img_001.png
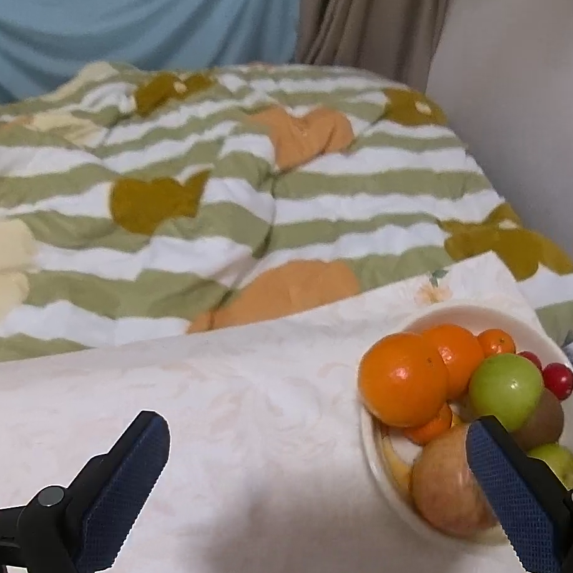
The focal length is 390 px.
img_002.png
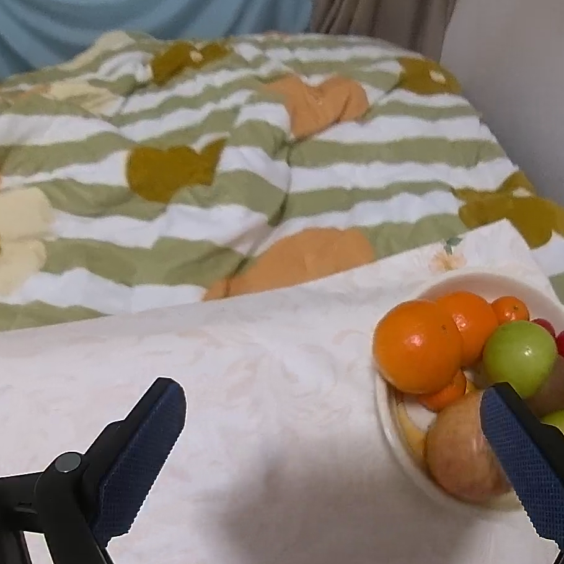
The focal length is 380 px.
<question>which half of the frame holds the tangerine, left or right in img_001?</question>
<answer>right</answer>
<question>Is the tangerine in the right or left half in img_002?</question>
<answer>right</answer>
